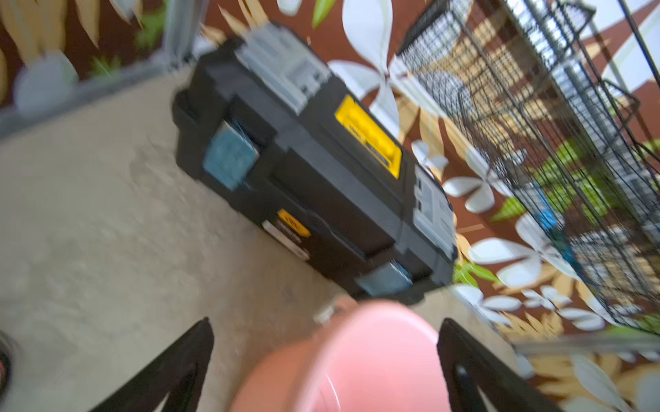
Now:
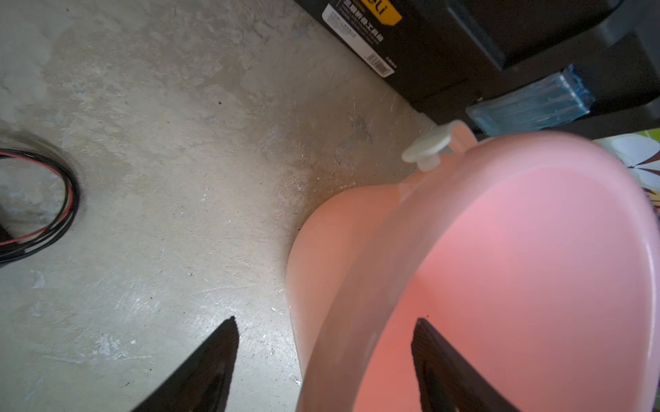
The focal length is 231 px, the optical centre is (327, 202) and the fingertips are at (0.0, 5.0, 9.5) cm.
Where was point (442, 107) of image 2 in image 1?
[342, 277]
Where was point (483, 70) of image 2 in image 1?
[356, 260]
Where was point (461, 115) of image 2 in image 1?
[351, 283]
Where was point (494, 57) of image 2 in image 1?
[359, 254]
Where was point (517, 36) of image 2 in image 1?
[367, 245]
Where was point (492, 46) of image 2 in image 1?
[357, 248]
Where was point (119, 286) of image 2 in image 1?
out of view
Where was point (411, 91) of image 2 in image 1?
[322, 268]
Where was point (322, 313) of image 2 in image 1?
out of view
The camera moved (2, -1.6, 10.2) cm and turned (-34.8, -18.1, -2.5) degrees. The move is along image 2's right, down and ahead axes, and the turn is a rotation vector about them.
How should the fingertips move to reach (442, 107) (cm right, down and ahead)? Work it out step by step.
Same point in image 1: (342, 277)
Lens distortion: small, but non-square pixels can throw off triangulation
Estimated depth ≈ 24.8 cm
Right of the camera ≈ 12.4 cm
Down from the camera ≈ -9.5 cm
Offset = (right, down, depth) - fingertips = (12.4, -9.5, 24.8) - (0.0, 5.0, 9.5) = (12.4, -14.5, 15.3) cm
Would closing now pinch that exact spot? no
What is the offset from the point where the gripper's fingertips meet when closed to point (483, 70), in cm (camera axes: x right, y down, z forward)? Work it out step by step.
Same point in image 1: (356, 260)
Lens distortion: small, but non-square pixels can throw off triangulation
Estimated depth ≈ 17.6 cm
Right of the camera ≈ 11.9 cm
Down from the camera ≈ -9.4 cm
Offset = (right, down, depth) - fingertips = (11.9, -9.4, 17.6) - (0.0, 5.0, 9.5) = (11.9, -14.4, 8.1) cm
Would closing now pinch that exact spot? no
